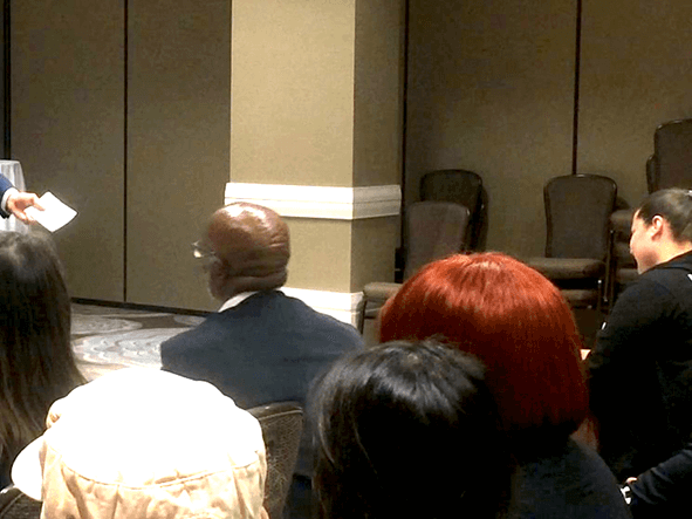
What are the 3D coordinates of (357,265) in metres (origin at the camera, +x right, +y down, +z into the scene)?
(0.06, 0.03, 6.74)

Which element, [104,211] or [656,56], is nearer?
[656,56]

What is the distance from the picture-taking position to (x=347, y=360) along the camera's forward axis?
4.30ft

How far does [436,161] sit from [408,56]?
0.66 meters

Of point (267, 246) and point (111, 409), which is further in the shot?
point (267, 246)

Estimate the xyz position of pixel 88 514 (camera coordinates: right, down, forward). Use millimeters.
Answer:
(-202, 201, 1010)

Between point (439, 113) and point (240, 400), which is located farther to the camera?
point (439, 113)

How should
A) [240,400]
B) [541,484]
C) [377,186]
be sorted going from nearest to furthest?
[541,484] → [240,400] → [377,186]

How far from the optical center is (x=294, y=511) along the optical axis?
2.39 m

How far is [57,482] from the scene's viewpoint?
1050 millimetres

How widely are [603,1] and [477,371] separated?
6264 mm

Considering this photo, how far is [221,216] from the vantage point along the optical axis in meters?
3.04

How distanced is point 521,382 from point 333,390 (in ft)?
1.76

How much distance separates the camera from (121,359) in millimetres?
6865

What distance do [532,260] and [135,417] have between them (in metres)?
5.83

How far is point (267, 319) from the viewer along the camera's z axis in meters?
2.72

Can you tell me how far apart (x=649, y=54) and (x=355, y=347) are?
4812 millimetres

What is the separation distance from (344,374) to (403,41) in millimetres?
6751

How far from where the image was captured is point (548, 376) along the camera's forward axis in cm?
176

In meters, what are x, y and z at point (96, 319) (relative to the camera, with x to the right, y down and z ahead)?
(-1.63, 0.39, 8.41)

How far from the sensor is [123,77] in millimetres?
8768

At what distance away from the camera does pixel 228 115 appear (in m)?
8.38

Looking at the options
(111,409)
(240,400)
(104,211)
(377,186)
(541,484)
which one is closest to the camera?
(111,409)
